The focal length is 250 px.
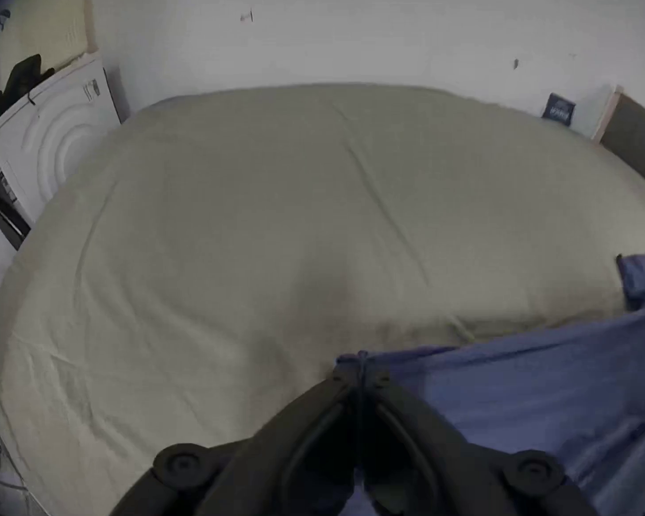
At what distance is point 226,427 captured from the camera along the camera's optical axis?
0.154m

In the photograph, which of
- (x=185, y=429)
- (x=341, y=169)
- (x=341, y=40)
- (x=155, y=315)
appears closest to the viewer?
(x=185, y=429)

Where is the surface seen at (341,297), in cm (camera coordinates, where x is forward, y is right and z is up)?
(21.3, 1.6, -3.4)

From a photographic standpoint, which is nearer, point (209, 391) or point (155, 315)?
point (209, 391)

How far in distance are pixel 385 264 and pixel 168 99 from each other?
107.7 cm

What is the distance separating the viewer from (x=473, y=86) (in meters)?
0.670

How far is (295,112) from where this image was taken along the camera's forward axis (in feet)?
1.613

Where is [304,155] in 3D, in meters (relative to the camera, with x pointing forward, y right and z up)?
(0.358, -0.030, 0.152)

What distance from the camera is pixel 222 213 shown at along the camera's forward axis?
0.288 metres

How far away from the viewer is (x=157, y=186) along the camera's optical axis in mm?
346

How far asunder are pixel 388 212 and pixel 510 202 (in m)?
0.193

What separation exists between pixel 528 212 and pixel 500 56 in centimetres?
79.1

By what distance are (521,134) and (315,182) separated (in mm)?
596

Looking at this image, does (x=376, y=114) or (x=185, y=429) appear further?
(x=376, y=114)

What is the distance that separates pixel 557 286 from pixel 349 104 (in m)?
0.550

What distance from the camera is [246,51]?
0.665 metres

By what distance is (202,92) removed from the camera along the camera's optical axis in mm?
778

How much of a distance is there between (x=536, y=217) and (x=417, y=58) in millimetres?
729

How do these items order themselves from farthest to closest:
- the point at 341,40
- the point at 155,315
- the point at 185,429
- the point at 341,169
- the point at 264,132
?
the point at 341,40
the point at 264,132
the point at 341,169
the point at 155,315
the point at 185,429

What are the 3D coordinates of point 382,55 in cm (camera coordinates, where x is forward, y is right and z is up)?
(65.1, 17.1, 68.4)

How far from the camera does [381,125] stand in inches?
17.11

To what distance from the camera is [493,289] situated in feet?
0.676
